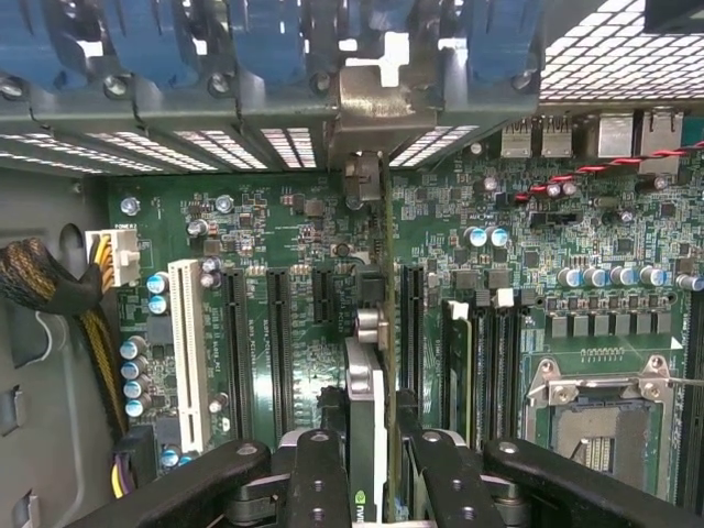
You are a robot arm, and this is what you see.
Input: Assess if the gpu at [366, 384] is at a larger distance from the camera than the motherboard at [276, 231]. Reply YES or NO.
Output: NO.
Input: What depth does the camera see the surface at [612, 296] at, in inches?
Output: Approximately 8.2 inches.
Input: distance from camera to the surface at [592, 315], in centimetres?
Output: Approximately 20.8 centimetres.
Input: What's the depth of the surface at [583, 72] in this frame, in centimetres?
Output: Approximately 13.0 centimetres.
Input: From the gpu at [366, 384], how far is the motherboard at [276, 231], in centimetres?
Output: Approximately 9.3 centimetres.
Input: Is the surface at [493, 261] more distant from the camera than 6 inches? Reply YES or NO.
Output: YES.
